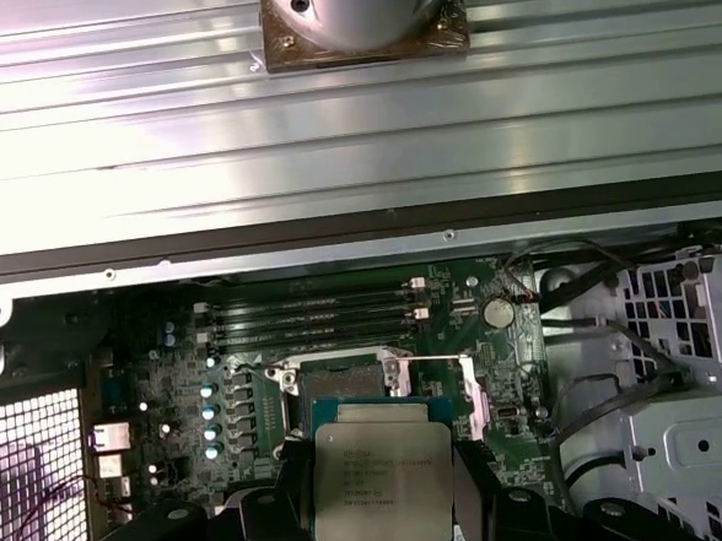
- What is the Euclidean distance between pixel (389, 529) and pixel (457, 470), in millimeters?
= 28
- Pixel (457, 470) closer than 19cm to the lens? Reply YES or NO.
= YES
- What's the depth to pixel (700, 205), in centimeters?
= 19.5
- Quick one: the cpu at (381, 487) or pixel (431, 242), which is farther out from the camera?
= pixel (431, 242)
